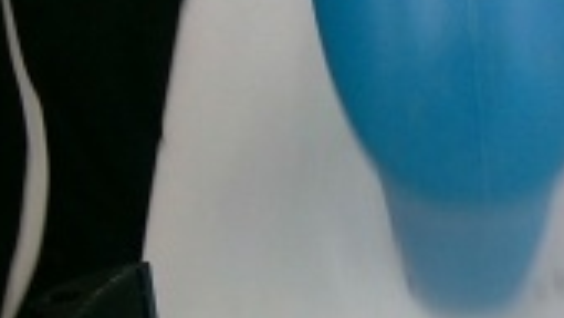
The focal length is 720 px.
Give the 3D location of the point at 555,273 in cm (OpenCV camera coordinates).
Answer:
(10.1, 4.2, 25.2)

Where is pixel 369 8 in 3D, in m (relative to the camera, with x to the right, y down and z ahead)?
(0.015, -0.024, 0.120)

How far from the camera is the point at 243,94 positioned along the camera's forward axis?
12.14 inches

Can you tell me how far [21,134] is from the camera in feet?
1.34

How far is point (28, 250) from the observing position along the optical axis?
0.39 meters

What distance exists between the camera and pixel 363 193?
281 mm

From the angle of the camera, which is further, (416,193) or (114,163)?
(114,163)

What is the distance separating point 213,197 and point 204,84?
0.05 m

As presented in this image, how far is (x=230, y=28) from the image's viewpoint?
321 millimetres

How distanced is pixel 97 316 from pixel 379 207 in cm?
20.0

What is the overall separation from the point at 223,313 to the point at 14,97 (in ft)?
0.65

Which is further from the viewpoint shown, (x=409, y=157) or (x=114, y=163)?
(x=114, y=163)

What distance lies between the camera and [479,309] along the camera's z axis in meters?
0.25

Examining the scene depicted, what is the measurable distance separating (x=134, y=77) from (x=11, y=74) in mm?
60

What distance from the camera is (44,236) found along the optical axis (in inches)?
15.92

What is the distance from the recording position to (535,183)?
0.13m

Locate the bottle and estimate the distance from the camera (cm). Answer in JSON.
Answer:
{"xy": [466, 61], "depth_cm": 11.6}
